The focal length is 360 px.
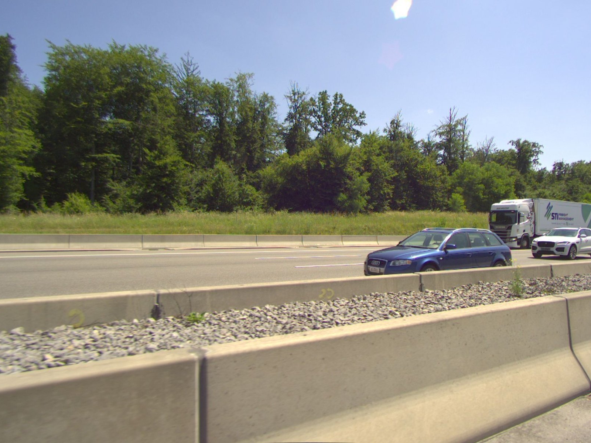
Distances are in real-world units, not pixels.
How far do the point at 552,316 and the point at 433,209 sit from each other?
172 feet

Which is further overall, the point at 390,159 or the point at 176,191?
the point at 390,159

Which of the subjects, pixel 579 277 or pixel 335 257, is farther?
pixel 335 257

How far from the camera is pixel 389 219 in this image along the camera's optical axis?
1464 inches

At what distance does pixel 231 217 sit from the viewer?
118 feet

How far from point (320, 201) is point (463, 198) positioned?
29.9 metres

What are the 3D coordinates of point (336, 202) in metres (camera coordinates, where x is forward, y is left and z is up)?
(47.35, -5.39, 2.43)

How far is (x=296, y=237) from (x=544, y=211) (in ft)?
68.9

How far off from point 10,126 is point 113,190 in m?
16.4

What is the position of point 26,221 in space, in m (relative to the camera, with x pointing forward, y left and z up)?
(27.23, 19.29, -0.02)

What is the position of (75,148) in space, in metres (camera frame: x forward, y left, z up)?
(54.38, 31.71, 10.19)

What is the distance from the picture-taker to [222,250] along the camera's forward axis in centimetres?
1994

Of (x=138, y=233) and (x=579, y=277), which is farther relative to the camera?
(x=138, y=233)

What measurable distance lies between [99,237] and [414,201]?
49.5 m

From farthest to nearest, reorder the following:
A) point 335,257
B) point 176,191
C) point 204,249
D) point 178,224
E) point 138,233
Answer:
point 176,191, point 178,224, point 138,233, point 204,249, point 335,257

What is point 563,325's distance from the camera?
3.39 meters

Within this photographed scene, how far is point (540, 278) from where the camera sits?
577 centimetres

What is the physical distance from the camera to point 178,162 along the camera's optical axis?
42.3m

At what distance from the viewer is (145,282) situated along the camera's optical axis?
8838 millimetres

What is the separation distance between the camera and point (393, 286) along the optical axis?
4922mm

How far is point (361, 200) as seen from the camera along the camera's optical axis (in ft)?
153

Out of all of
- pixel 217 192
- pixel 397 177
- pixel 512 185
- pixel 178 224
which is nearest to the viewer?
pixel 178 224

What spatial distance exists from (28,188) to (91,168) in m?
8.98
